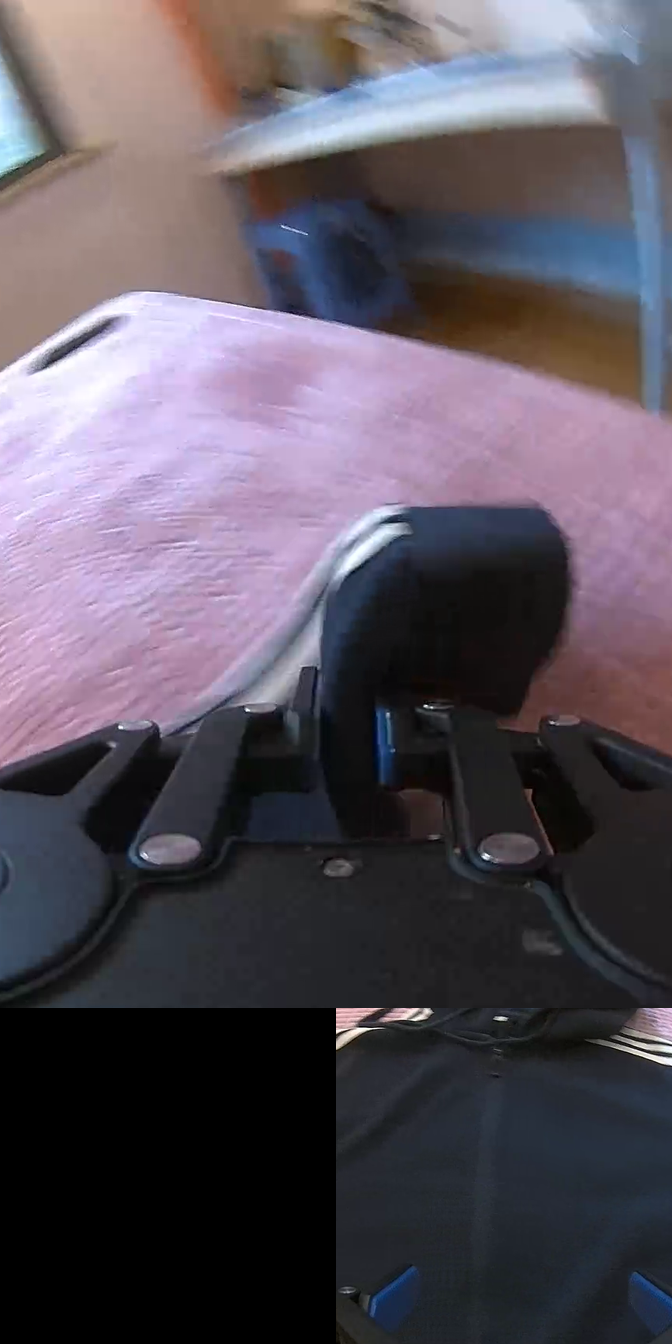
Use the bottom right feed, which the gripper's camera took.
the dark navy hoodie at (490, 1153) z distance from camera	11.0 inches
far object point (449, 1211) vs point (599, 1022)	point (599, 1022)
depth of point (669, 1142)	11.4 inches
depth to point (477, 1114)	11.8 inches
deeper of point (541, 1052) and point (370, 1142)	point (541, 1052)
point (451, 1099) z-depth	12.1 inches
distance from point (541, 1052) to the dark navy hoodie at (490, 1153)	5.3 inches
